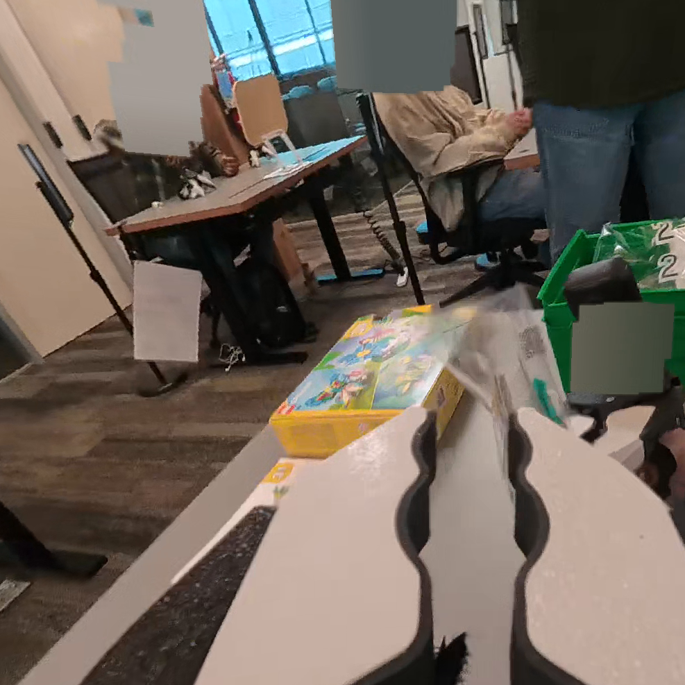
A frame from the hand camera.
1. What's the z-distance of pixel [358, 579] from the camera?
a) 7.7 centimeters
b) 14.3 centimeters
a)
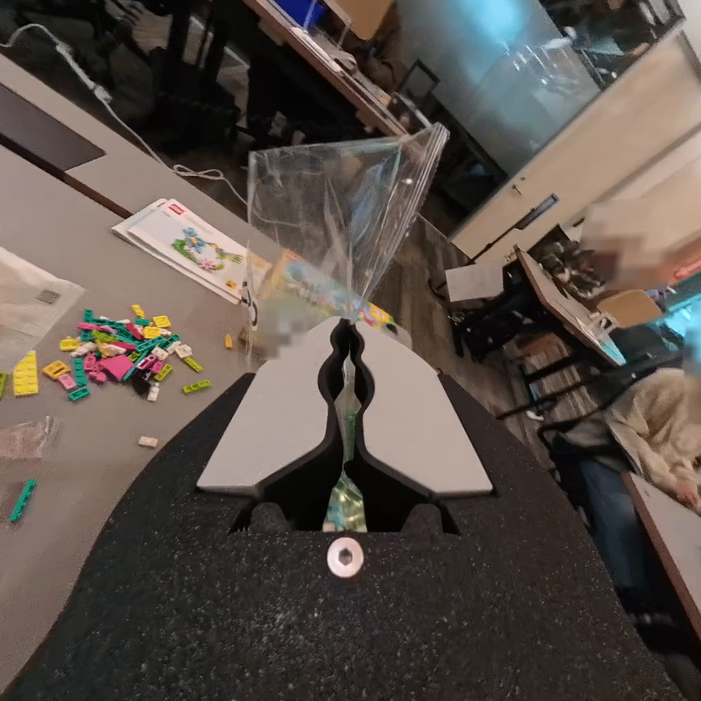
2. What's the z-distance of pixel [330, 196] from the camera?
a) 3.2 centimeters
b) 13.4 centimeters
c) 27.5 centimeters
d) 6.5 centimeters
b)
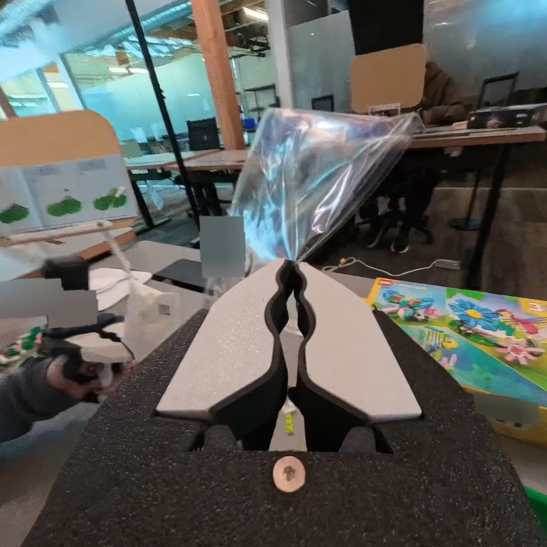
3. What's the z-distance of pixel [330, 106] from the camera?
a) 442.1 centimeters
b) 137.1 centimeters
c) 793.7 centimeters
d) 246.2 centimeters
d)
